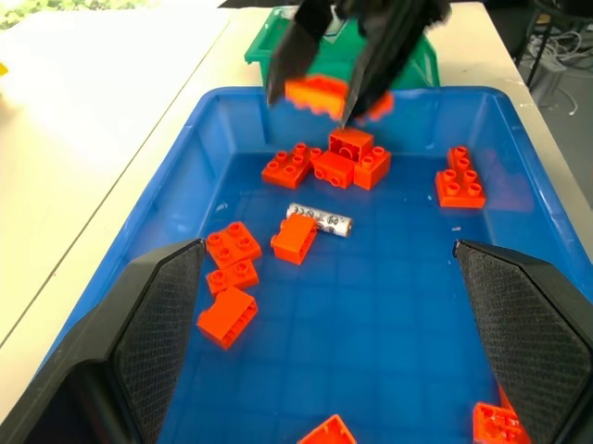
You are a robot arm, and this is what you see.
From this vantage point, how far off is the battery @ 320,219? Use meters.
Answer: Approx. 0.253 meters
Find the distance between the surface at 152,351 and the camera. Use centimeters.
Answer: Approx. 6.7 centimeters
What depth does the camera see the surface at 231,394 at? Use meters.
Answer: Approx. 0.191 meters
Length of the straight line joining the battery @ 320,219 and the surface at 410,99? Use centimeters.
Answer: Approx. 11.9 centimeters
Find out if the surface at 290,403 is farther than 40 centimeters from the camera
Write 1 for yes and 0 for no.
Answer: 0
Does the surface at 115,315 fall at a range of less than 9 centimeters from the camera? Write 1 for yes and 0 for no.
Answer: 1
